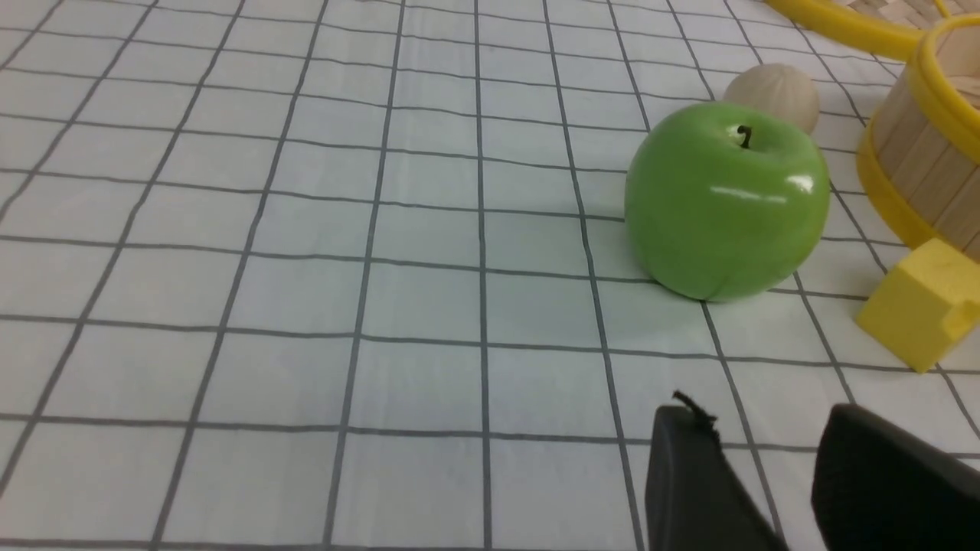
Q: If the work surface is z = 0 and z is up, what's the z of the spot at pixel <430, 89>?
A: 0.0 centimeters
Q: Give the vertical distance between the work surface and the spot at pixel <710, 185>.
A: 5.9 centimeters
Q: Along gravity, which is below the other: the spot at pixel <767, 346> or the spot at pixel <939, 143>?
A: The spot at pixel <767, 346>
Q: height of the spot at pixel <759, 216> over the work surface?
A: 5.5 centimeters
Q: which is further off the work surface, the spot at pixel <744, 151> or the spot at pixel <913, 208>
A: The spot at pixel <744, 151>
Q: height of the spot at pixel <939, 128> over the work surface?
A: 5.3 centimeters
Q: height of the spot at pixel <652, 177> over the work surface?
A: 5.0 centimeters
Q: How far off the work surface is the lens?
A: 20.3 centimeters
